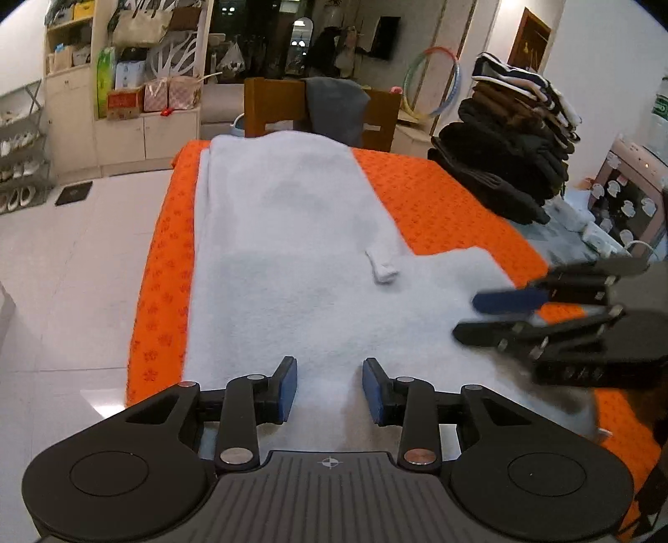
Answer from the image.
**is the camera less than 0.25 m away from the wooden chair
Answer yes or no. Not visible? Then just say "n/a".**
no

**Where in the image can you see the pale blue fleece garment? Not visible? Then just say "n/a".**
[284, 234]

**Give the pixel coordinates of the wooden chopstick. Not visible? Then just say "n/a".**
n/a

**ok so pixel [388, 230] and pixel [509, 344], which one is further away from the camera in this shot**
pixel [388, 230]

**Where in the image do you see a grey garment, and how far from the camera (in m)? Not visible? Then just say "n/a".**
[336, 109], 0.628 m

